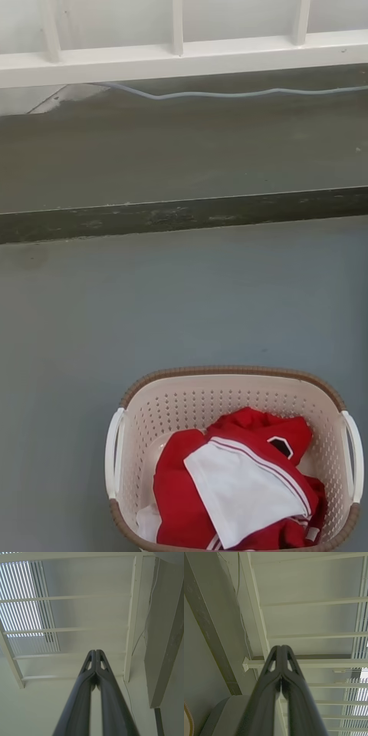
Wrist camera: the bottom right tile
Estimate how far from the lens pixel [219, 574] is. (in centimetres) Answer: 79.2
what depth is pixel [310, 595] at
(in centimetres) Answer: 98.8
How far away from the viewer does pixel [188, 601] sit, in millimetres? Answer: 666
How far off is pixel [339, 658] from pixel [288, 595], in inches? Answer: 22.9
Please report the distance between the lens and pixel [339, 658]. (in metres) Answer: 1.188
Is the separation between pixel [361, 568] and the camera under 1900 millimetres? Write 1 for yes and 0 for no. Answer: 1
